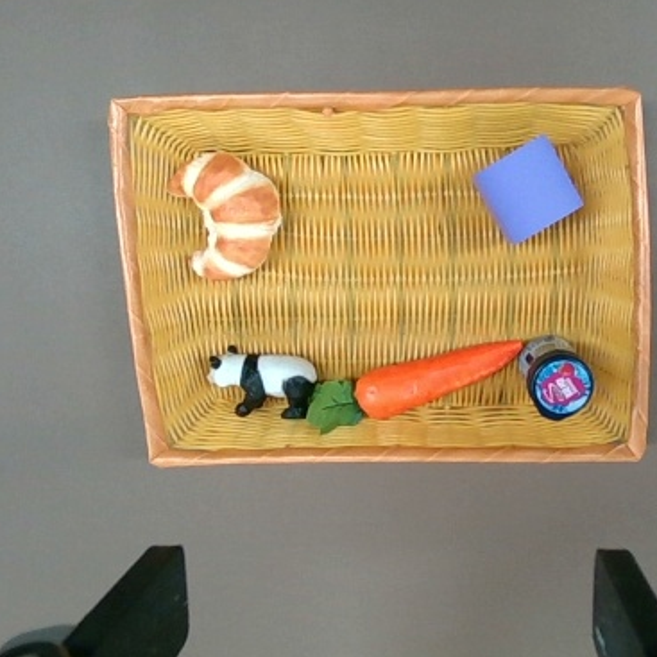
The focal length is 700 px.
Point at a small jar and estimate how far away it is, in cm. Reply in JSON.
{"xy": [561, 383], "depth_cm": 50.6}
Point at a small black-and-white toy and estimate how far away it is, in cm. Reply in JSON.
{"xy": [271, 375], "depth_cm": 56.6}
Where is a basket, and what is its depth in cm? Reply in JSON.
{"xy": [389, 267], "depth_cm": 58.3}
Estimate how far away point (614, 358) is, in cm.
55.3
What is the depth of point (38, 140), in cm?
57.3
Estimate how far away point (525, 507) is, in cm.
61.4
